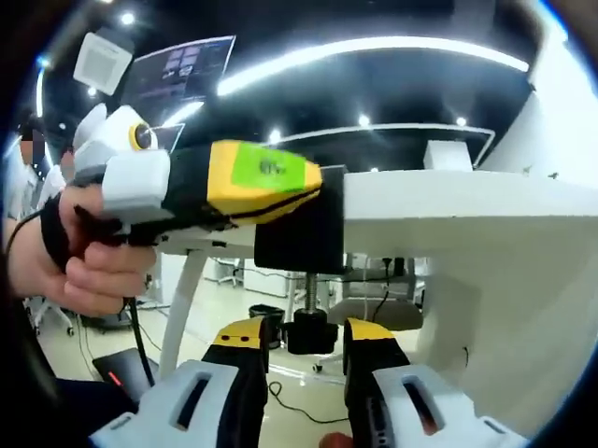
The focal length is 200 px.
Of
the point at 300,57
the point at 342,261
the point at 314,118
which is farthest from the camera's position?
the point at 314,118

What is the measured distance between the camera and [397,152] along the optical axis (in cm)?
363.4

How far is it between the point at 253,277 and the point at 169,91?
117.14 inches

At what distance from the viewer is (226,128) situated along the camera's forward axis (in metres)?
3.191

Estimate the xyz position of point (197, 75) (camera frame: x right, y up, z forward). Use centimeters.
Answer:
(-45.6, 61.2, 53.3)

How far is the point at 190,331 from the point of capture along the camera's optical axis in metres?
1.237

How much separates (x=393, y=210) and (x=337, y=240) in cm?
2.9

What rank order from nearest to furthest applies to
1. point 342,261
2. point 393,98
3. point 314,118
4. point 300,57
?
1. point 342,261
2. point 300,57
3. point 393,98
4. point 314,118

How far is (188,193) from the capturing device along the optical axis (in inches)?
2.40

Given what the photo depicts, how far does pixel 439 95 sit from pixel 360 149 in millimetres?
2026

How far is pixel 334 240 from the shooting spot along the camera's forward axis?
0.293 feet

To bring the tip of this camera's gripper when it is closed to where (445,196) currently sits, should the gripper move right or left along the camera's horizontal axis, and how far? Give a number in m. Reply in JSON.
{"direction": "right", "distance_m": 0.051}

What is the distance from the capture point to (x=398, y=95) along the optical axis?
7.340 feet

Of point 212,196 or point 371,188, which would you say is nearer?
point 212,196

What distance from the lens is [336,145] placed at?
3.714m

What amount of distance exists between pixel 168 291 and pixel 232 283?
6.338 ft

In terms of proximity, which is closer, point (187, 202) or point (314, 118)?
point (187, 202)

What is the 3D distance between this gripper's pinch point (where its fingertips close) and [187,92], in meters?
0.885

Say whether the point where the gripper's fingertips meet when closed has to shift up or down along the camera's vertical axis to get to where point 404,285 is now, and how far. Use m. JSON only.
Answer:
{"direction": "down", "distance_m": 0.347}

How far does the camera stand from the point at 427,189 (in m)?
0.079

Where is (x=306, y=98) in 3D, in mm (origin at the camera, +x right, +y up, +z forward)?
(-36, 1923, 2568)

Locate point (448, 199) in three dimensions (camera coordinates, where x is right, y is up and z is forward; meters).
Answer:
(0.064, 0.012, 0.074)

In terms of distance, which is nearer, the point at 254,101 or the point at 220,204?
the point at 220,204

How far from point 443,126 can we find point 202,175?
3550mm

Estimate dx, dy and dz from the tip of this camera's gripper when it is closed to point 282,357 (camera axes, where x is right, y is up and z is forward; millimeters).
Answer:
(-191, -838, 979)

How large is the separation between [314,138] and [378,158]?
1.485 metres

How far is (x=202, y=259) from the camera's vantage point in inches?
19.62
